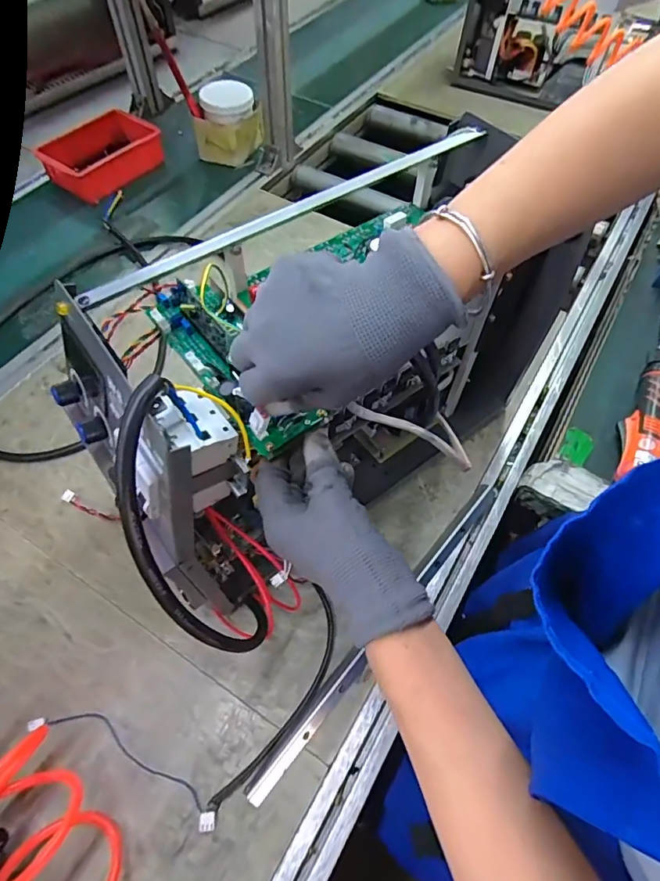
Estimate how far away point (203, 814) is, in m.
0.452
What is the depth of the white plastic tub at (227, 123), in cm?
95.5
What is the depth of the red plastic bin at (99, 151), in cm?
93.8
